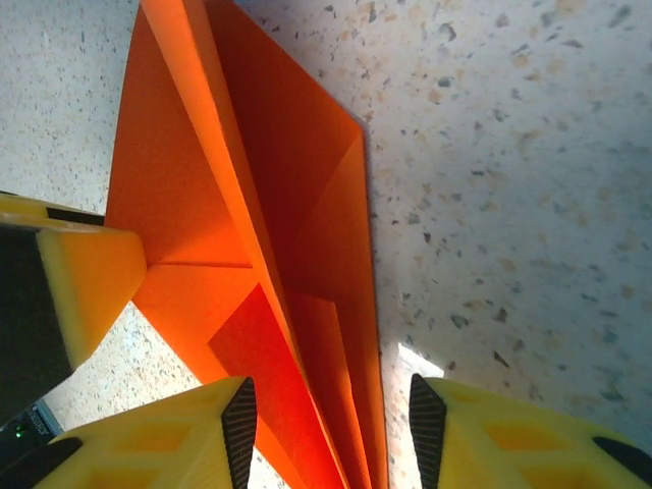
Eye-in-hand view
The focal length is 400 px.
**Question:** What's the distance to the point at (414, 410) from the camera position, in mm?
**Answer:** about 90 millimetres

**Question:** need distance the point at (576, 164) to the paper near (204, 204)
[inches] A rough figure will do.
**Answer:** about 4 inches

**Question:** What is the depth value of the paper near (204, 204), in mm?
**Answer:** about 133 millimetres

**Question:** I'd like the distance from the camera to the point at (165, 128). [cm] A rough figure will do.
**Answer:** about 13 centimetres

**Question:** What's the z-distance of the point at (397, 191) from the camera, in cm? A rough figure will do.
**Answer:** about 10 centimetres

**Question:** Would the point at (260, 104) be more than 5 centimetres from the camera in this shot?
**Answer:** yes

